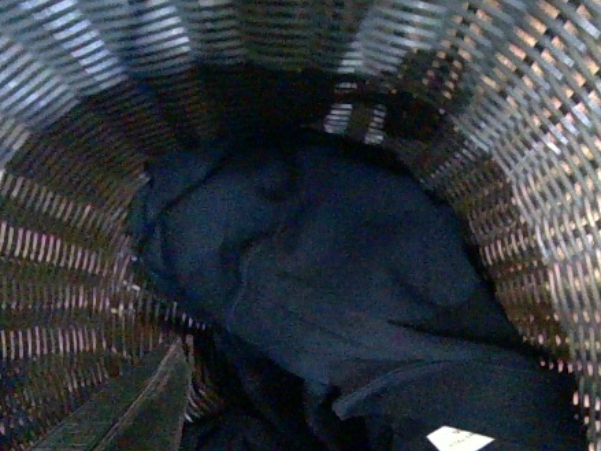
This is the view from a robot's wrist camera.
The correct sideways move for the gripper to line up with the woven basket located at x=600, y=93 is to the right.
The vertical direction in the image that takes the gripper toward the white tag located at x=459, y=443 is down.
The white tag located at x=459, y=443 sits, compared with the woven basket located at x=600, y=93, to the left in the photo.
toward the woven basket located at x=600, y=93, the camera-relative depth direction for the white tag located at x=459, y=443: closer
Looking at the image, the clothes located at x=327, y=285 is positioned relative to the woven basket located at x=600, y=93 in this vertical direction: down.
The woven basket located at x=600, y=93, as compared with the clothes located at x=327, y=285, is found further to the right in the image.
